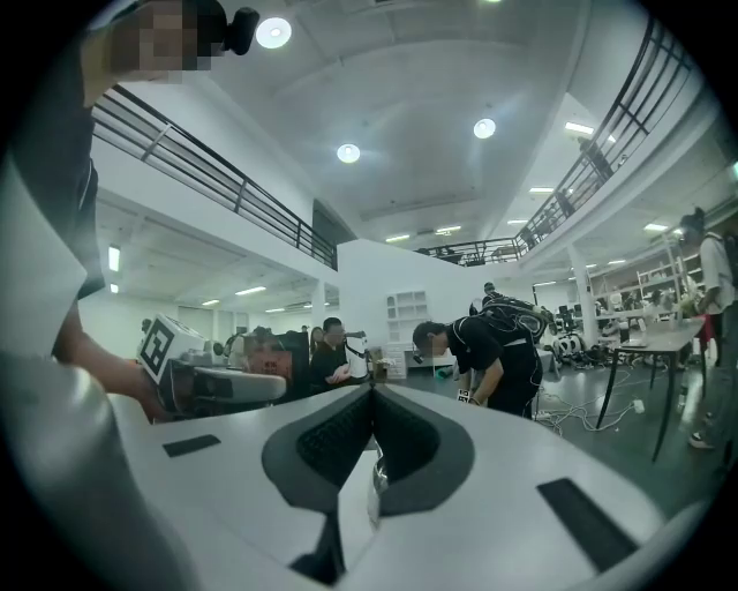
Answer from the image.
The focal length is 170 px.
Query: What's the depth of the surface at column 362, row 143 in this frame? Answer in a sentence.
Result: The depth of the surface at column 362, row 143 is 382 centimeters.
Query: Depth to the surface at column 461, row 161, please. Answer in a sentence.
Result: In this image, the depth of the surface at column 461, row 161 is roughly 450 centimeters.
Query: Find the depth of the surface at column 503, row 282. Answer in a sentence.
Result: Along the camera's viewing axis, the surface at column 503, row 282 is 536 centimeters out.
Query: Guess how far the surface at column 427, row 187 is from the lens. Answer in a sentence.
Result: The depth at the surface at column 427, row 187 is 562 centimeters.
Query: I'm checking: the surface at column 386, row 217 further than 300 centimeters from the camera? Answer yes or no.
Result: yes
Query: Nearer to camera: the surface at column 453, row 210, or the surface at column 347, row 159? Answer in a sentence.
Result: Of the surface at column 453, row 210 and the surface at column 347, row 159, the lower depth value goes to the surface at column 347, row 159.
